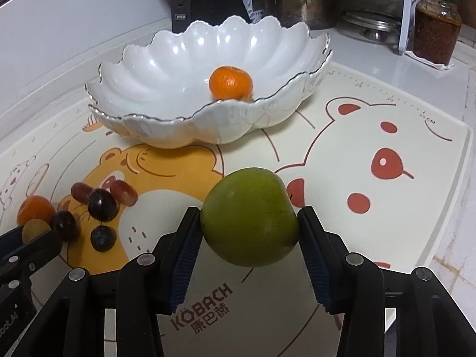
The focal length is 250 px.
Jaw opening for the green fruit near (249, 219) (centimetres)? That'd be about 4.1 centimetres.
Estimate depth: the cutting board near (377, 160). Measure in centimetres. Looks like 20.4 centimetres.
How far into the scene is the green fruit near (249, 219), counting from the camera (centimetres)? Somewhere near 9.6 centimetres.
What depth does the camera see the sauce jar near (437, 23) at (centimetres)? Estimated at 30.8 centimetres.
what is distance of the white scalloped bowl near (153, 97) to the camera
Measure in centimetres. 30.5 centimetres or so.
